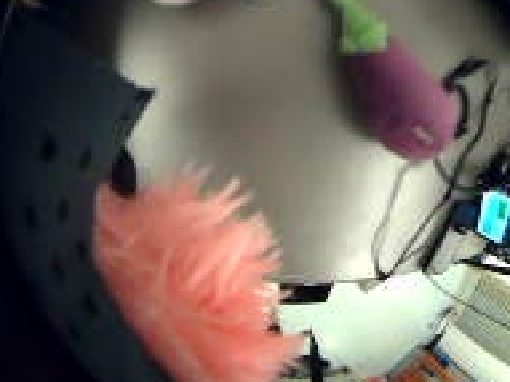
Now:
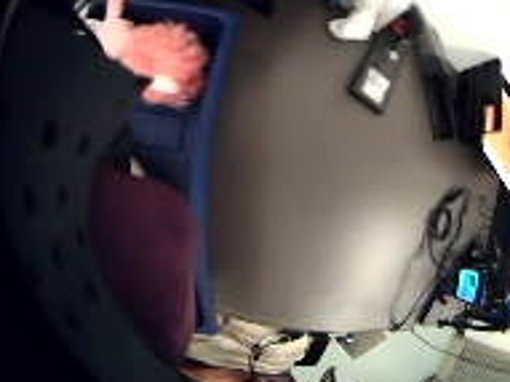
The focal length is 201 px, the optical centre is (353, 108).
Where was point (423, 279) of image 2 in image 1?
[425, 200]
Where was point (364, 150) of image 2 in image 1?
out of view
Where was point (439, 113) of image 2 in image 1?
out of view
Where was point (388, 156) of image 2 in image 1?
out of view
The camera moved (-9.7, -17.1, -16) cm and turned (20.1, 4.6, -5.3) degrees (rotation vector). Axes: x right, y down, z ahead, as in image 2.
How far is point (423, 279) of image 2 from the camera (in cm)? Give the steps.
In image 1: (425, 200)
Lens distortion: too large to triangulate
Depth ≈ 37.7 cm
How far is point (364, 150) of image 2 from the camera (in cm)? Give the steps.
In image 1: out of view, so can't triangulate
Depth ≈ 38.4 cm
